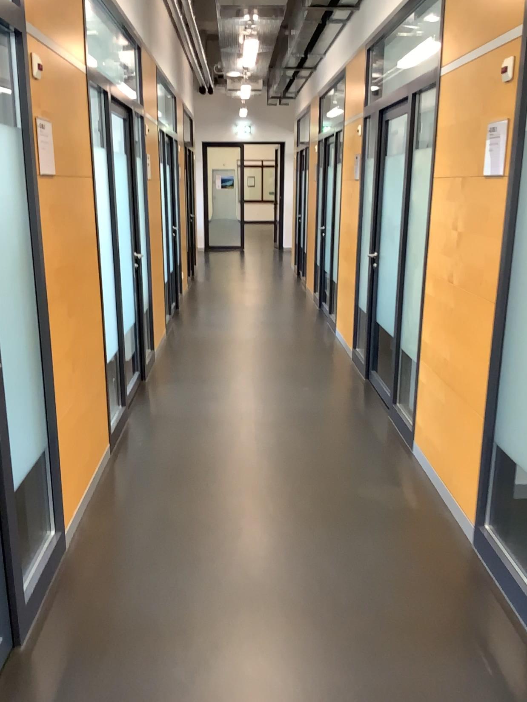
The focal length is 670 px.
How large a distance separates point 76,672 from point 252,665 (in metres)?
0.58

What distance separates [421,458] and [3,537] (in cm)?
242

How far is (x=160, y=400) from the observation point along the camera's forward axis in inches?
195

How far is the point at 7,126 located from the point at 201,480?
2027mm

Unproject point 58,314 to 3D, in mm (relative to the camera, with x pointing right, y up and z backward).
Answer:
(-919, 163, -3014)

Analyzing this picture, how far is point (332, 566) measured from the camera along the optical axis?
282 cm

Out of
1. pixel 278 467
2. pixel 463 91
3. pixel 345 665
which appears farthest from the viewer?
pixel 278 467

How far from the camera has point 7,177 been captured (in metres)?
2.36

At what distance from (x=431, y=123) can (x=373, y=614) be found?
8.24ft

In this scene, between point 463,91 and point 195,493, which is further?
point 195,493

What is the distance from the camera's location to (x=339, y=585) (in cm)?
269

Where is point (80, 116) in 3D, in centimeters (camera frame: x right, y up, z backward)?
(-87, 111, -321)

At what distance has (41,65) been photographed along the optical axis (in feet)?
9.11

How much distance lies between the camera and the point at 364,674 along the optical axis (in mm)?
2193

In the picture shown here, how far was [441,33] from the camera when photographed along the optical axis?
3238mm

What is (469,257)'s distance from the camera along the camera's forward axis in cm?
308

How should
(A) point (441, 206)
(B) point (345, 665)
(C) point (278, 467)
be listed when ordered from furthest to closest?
(C) point (278, 467)
(A) point (441, 206)
(B) point (345, 665)

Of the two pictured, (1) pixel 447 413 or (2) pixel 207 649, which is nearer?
(2) pixel 207 649

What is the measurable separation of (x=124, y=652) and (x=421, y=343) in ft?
7.30

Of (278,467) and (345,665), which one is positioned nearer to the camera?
(345,665)

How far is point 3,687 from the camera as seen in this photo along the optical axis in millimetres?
2119

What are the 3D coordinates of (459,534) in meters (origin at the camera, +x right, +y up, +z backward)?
(0.90, -0.84, -3.09)

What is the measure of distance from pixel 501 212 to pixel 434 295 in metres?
0.79
